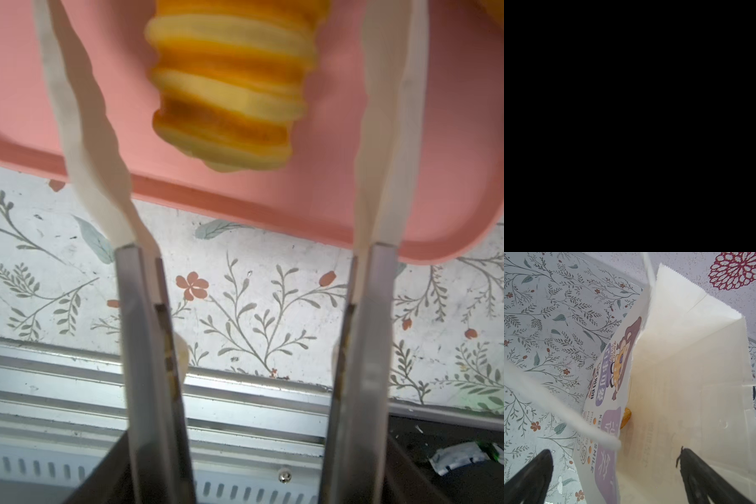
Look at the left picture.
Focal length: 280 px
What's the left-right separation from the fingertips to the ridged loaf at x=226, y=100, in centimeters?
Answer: left: 0.8 centimeters
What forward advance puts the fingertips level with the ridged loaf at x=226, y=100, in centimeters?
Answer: 3.8 centimeters
